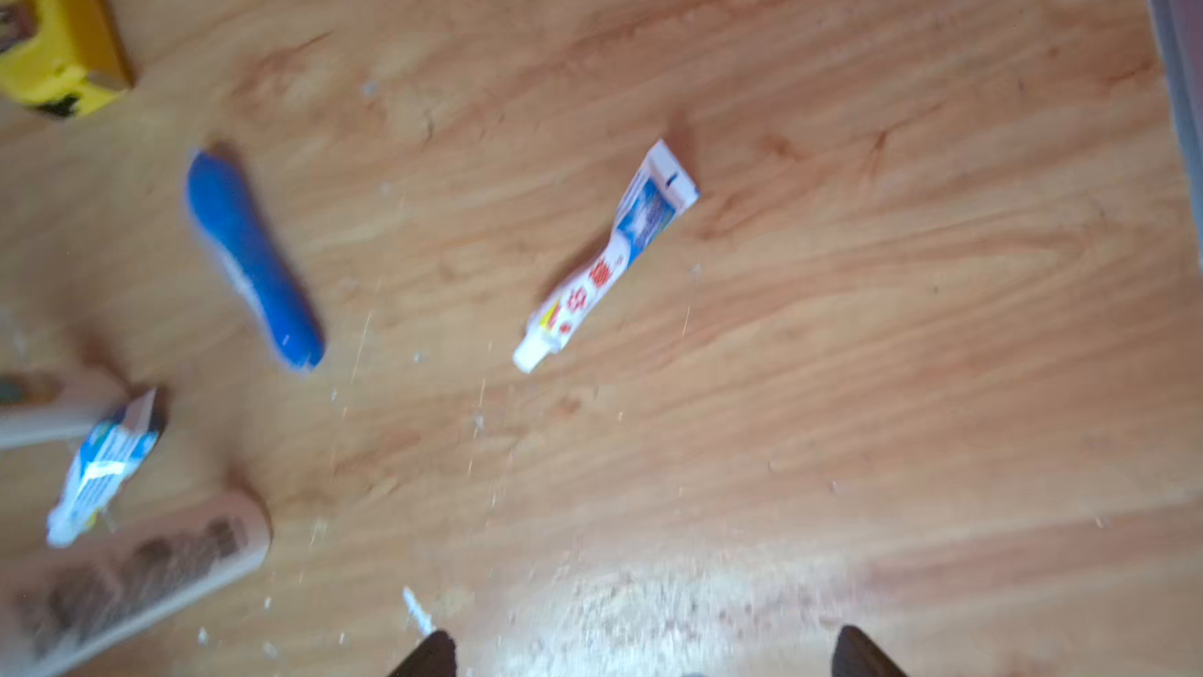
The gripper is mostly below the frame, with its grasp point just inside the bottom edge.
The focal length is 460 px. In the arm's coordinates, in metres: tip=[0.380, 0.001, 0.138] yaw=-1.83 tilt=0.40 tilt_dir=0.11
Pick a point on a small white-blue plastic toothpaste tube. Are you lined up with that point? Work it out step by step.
Small white-blue plastic toothpaste tube: at (608, 259)
Going straight down, the gripper lands at: (690, 483)
Offset right in the picture ≈ -0.033 m
Offset up in the picture ≈ 0.092 m
Picture right, in the arm's axes = (cos(yaw), sin(yaw)) = (cos(-1.83), sin(-1.83)) = (-0.256, -0.967)
Picture up, in the arm's axes = (-sin(yaw), cos(yaw)) = (0.967, -0.256)
Move = offset right * picture right + offset up * picture up = -0.033 * (-0.256, -0.967) + 0.092 * (0.967, -0.256) = (0.097, 0.008) m
New position = tip + move = (0.380, 0.001) + (0.097, 0.008) = (0.477, 0.009) m
Length of the move = sqrt(0.097^2 + 0.008^2) = 0.097 m
Lined up (within 0.02 m)? 0.097 >= 0.02, so no
